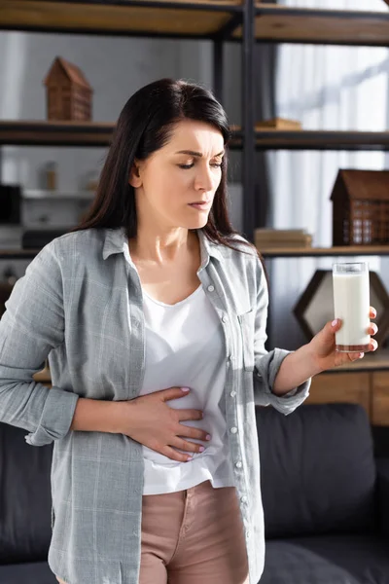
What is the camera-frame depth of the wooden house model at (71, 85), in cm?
255.5
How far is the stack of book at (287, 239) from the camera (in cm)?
258.0
